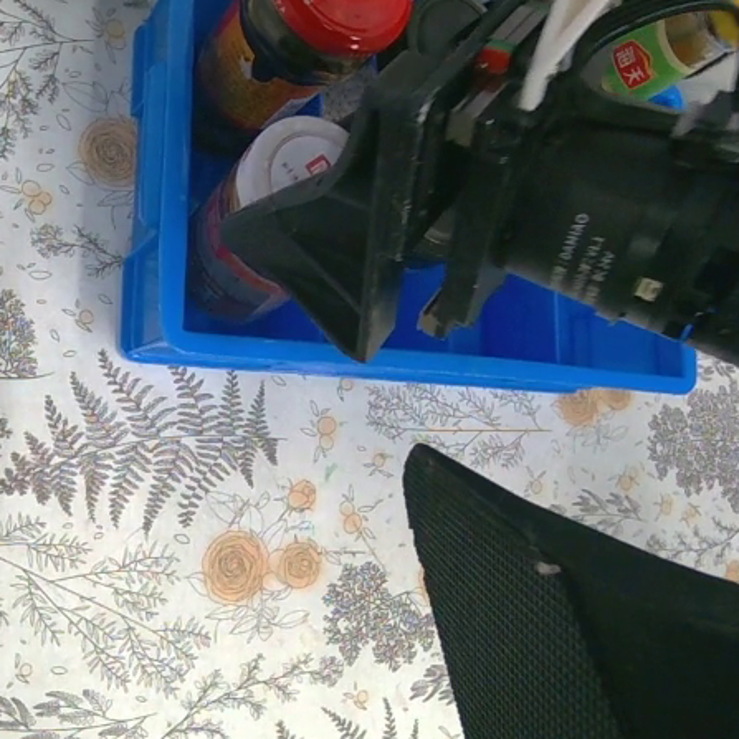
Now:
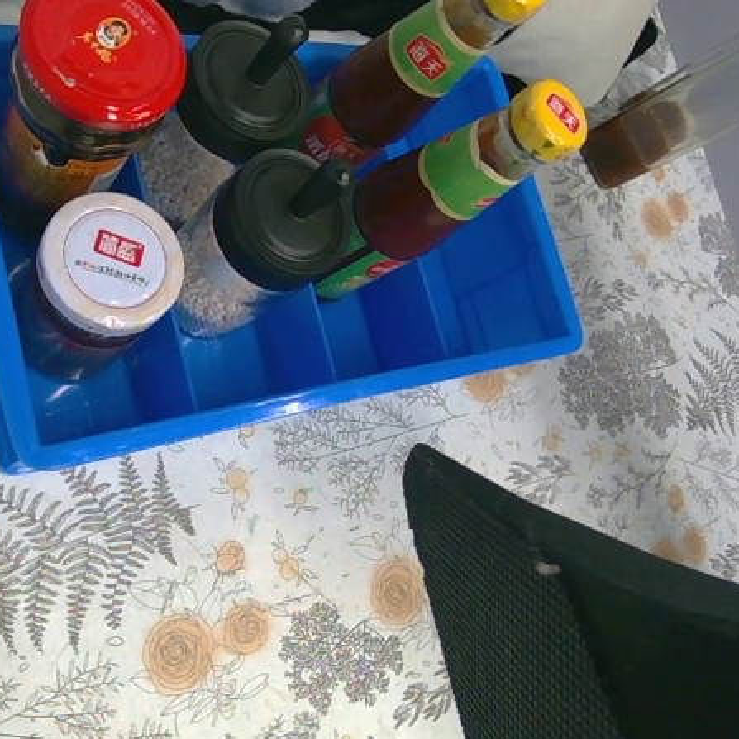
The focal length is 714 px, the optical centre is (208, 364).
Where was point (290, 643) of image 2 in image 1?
[335, 591]
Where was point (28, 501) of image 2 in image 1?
[138, 389]
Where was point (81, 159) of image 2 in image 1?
[286, 79]
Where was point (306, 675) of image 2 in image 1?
[343, 624]
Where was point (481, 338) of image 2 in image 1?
[588, 361]
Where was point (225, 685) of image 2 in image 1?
[268, 609]
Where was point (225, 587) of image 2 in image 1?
[291, 521]
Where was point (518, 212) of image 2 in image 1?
hidden
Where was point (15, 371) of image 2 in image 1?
[177, 262]
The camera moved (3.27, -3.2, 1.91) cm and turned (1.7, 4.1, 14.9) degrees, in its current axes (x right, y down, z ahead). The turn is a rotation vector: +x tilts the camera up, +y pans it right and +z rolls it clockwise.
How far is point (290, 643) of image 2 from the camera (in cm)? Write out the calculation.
Match in image 1: (335, 591)
Lens distortion: small
With the camera's turn undone = (335, 591) rotated by (-1.7, -4.1, -14.9) degrees = (341, 577)
Shift in y = 577 − 643 = -66 px
Pixels from centre = 577 − 364 = 213 px
Depth = (focal length × move down − pixels from centre × move ahead) / shift = (714 × (-3.2) − 213 × 1.91) / (-66) = (-2284.8 − 406.83) / (-66) = -2691.63 / (-66) = 40.8 cm
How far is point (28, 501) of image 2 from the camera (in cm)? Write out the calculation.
Match in image 1: (138, 389)
Lens distortion: small
With the camera's turn undone = (138, 389) rotated by (-1.7, -4.1, -14.9) degrees = (98, 434)
Shift in x = 98 − 28 = 70 px
Pixels from centre = 98 − 208 = -110 px
Depth = (focal length × move right − pixels from centre × move ahead) / shift = (714 × 3.27 − (-110) × 1.91) / 70 = (2334.78 − (-210.1)) / 70 = 2544.88 / 70 = 36.4 cm
